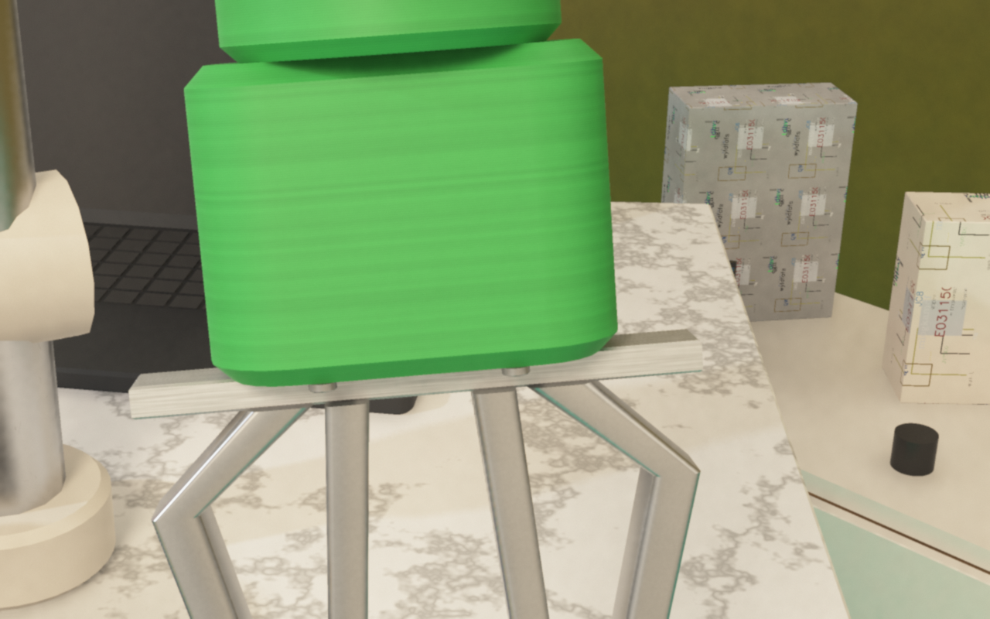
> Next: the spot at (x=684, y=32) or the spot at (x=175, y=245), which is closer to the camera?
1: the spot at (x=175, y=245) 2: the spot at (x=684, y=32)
1
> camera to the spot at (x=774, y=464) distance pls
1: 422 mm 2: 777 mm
2
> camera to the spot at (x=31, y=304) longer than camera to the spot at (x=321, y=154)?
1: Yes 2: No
1
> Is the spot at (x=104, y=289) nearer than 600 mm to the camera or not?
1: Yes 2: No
2
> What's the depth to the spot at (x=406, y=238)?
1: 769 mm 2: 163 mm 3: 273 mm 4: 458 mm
3
